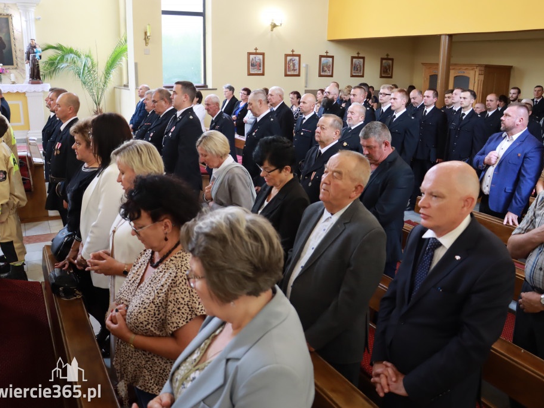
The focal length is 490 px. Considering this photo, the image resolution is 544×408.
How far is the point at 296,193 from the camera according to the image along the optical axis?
290cm

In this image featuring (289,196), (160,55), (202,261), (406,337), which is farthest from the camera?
(160,55)

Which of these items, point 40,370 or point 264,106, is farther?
point 264,106

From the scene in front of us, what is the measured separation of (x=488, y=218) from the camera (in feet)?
12.5

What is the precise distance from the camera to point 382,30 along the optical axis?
12.0m

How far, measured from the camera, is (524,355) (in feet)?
7.00

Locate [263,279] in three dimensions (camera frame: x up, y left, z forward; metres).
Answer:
(-0.20, 0.02, 1.32)

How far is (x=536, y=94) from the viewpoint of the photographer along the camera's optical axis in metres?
10.7

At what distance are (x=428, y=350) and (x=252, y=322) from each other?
0.87 meters

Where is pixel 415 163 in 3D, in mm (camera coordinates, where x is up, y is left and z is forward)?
(669, -2334, 7987)

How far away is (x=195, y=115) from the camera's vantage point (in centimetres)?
539

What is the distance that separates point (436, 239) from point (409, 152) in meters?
5.08

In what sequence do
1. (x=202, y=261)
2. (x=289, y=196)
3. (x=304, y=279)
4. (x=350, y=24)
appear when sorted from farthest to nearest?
(x=350, y=24), (x=289, y=196), (x=304, y=279), (x=202, y=261)

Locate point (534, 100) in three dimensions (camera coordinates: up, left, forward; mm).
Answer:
(2251, -5730, 10651)

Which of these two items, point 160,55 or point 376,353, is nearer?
point 376,353

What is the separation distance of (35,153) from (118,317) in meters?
6.04

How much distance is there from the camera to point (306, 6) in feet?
44.3

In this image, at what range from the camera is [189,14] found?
12802 mm

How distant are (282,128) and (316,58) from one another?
7791 millimetres

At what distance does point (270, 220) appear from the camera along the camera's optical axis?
2877 mm

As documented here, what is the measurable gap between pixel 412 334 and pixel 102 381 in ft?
4.03

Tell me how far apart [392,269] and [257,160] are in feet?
4.96
